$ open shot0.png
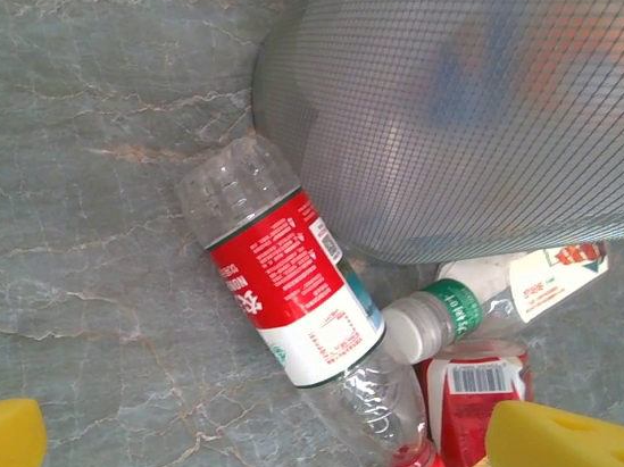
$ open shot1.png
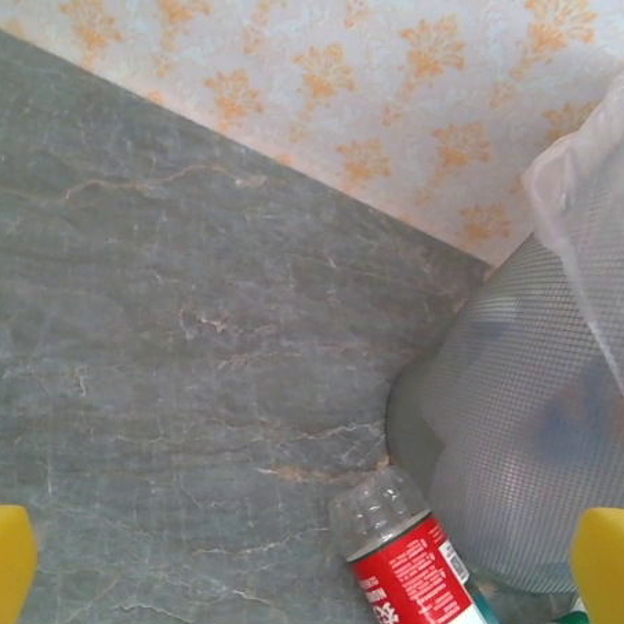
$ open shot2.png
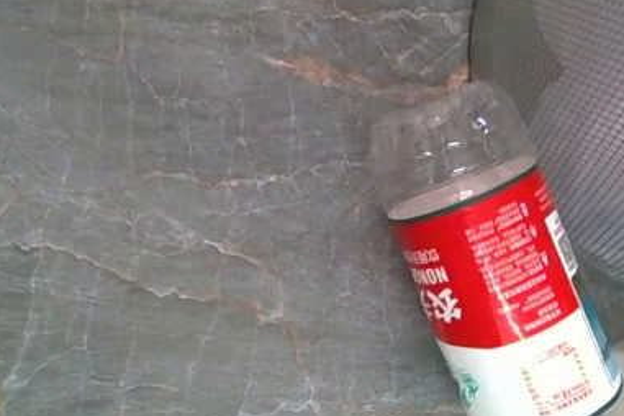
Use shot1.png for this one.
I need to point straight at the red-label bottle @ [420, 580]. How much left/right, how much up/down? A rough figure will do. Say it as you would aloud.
Right seven centimetres, then down nineteen centimetres

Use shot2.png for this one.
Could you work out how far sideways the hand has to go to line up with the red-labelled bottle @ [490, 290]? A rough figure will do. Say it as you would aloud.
Right six centimetres

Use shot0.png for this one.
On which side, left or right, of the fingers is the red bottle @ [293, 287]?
Right

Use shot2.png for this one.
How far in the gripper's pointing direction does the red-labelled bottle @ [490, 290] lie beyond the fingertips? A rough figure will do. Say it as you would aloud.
Eleven centimetres

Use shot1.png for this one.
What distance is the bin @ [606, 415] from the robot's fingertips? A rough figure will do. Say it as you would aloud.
Twenty-two centimetres

